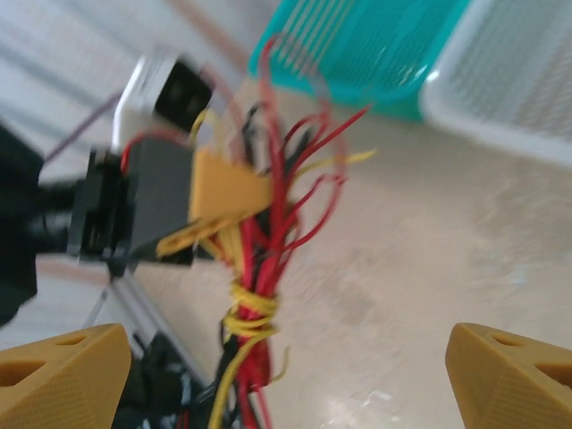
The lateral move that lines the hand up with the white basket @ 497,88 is 203 millimeters right.
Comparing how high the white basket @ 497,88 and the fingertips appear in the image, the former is higher.
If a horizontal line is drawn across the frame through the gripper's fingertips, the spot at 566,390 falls below it.
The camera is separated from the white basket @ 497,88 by 339 millimeters.
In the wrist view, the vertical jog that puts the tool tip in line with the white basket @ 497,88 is 27 millimeters up.
